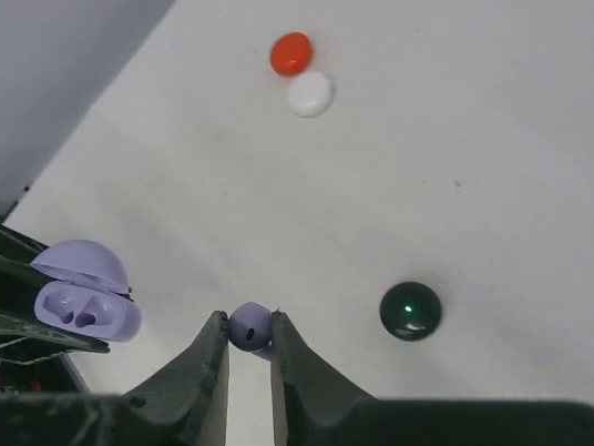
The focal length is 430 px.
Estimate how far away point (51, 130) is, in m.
0.701
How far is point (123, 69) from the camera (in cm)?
61.6
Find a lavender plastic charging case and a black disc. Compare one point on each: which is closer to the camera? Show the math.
Lavender plastic charging case: pixel (82, 304), depth ≈ 18.8 cm
Black disc: pixel (410, 310), depth ≈ 34.4 cm
Depths: 18.8 < 34.4
Closer to the camera: lavender plastic charging case
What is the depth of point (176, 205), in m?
0.505
